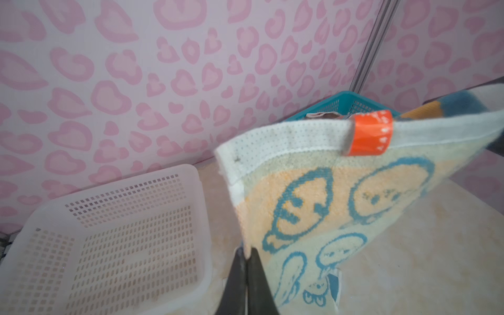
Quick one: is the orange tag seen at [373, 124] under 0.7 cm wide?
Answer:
no
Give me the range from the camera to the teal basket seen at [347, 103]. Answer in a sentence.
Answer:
The camera is 62.3 cm from the teal basket seen at [347, 103].
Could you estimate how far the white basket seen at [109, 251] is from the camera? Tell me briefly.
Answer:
40.5 cm.
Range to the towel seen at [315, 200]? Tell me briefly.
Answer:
Looks like 10.9 cm.
